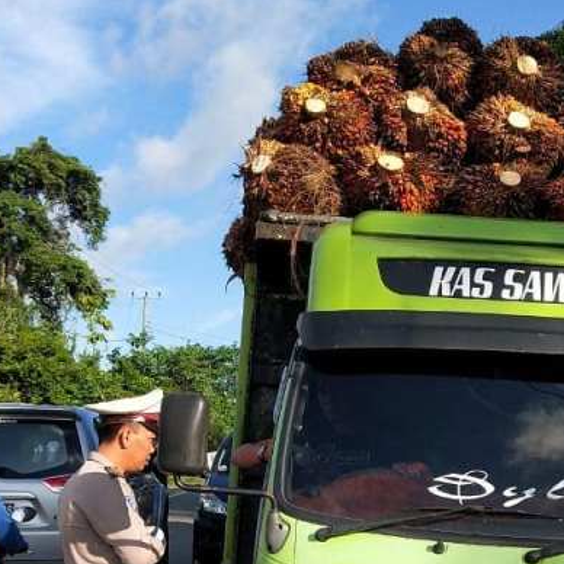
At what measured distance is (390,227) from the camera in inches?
201

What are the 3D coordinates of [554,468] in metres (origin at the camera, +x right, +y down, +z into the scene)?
(1.00, 0.69, 4.13)

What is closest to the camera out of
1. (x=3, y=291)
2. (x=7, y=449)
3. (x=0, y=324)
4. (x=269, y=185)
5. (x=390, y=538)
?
(x=390, y=538)

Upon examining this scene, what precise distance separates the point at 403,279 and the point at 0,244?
129 feet

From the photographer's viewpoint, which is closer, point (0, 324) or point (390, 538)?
point (390, 538)

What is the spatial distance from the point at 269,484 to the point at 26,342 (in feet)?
80.8

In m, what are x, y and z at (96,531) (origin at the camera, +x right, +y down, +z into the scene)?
(-0.68, 0.92, 4.17)

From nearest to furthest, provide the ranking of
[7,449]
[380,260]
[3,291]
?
1. [380,260]
2. [7,449]
3. [3,291]

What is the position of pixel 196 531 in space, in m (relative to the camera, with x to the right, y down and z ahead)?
(-0.97, 2.83, 12.85)

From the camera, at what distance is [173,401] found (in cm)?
469

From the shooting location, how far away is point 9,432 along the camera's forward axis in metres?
9.49

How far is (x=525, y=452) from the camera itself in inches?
165

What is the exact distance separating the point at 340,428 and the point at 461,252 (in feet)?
3.05

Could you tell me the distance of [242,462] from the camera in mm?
5657

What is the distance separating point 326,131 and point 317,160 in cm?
30

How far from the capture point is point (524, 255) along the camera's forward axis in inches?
185

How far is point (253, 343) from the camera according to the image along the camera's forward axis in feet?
20.3

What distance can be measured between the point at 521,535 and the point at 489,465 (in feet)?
1.19

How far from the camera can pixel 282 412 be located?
4.52m

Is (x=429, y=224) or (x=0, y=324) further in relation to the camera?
(x=0, y=324)

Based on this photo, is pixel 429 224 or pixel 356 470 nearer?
pixel 356 470

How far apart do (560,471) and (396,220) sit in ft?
4.90

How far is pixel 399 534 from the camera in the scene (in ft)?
12.7
